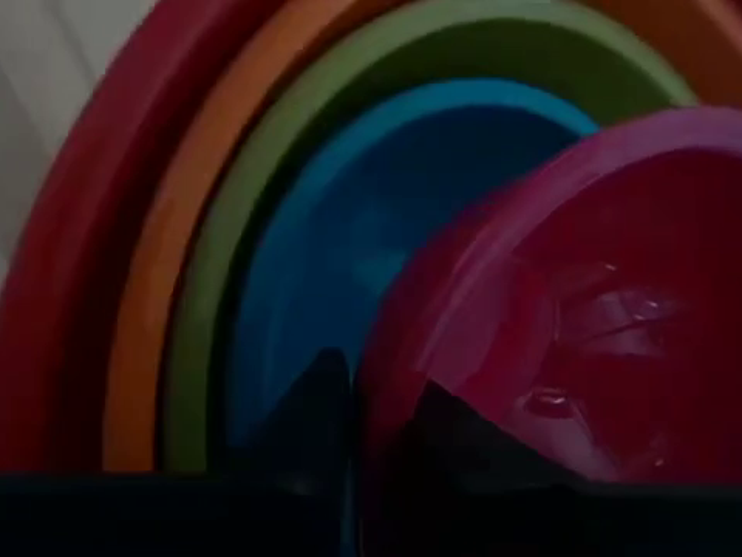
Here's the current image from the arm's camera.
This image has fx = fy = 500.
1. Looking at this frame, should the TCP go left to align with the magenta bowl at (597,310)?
no
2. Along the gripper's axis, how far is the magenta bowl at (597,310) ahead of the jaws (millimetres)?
~30 mm
